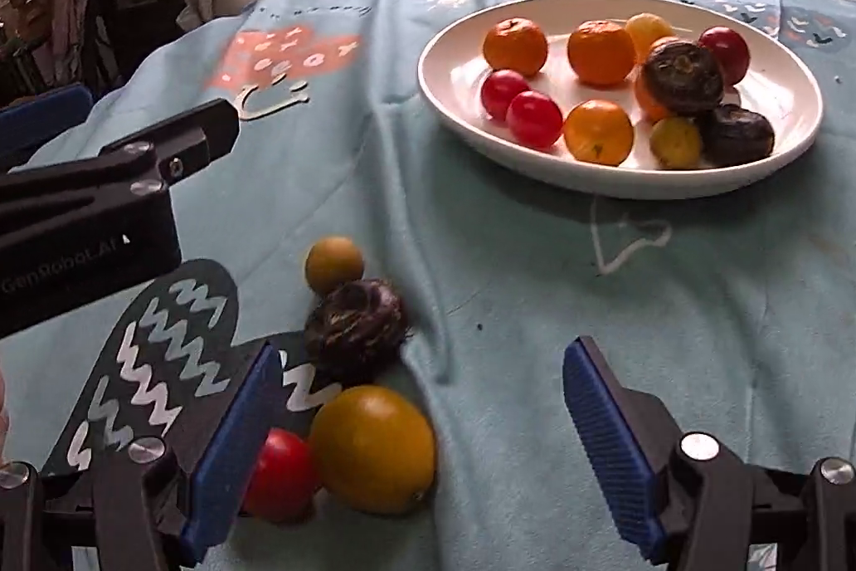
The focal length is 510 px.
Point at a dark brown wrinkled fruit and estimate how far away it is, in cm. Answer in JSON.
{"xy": [357, 332], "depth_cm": 18.1}
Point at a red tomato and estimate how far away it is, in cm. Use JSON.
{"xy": [283, 481], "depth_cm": 13.3}
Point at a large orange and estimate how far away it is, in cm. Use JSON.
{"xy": [600, 51], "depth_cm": 29.6}
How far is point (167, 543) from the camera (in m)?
0.057
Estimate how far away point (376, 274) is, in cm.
22.2
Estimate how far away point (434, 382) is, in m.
0.179
